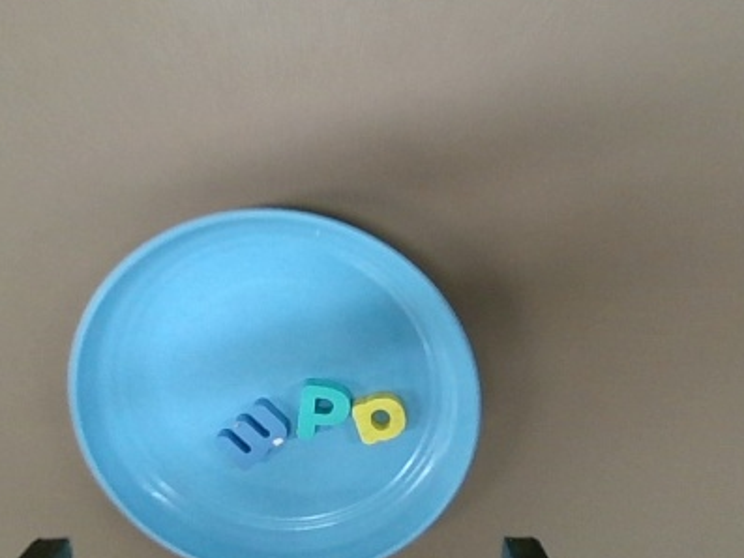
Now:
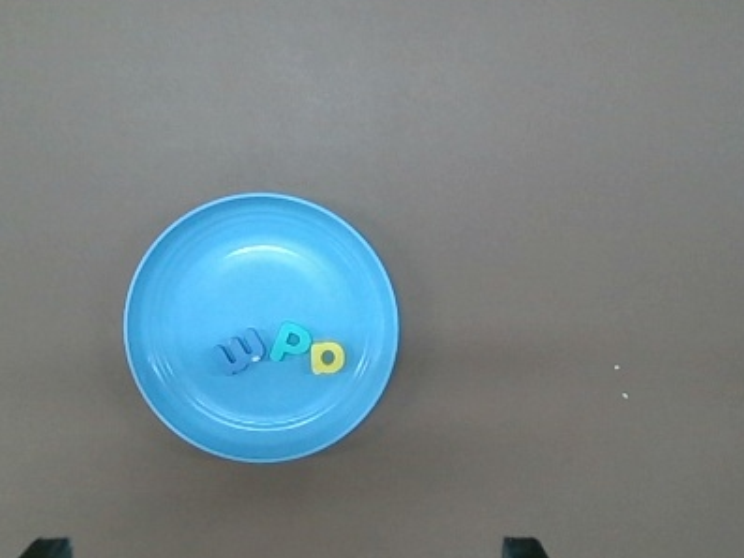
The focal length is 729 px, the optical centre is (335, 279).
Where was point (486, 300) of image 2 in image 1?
[606, 285]
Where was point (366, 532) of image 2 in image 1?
out of view
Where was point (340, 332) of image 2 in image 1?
[391, 378]
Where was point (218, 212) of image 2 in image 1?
[164, 251]
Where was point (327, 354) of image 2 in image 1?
[378, 416]
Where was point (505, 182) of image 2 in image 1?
[607, 93]
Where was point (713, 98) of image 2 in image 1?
out of view
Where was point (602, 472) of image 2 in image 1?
out of view
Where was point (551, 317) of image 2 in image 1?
[717, 288]
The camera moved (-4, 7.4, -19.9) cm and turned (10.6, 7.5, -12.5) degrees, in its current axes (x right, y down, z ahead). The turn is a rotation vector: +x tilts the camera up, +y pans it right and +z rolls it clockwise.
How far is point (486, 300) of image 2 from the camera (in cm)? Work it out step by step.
Same point in image 1: (606, 285)
Lens distortion: small
With the camera's turn undone = (606, 285) rotated by (-10.6, -7.5, 12.5) degrees = (486, 466)
Parallax in y = 466 − 300 = 166 px
Pixels from centre = 466 − 279 = 187 px
Depth = (focal length × move down − pixels from centre × move ahead) ÷ parallax = (729 × 7.4 − 187 × (-19.9)) ÷ 166 = (5394.6 − (-3721.3)) ÷ 166 = 9115.9 ÷ 166 = 54.9 cm
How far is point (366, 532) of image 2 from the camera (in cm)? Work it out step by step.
Same point in image 1: out of view, so can't triangulate
Depth by eye ≈ 56.8 cm
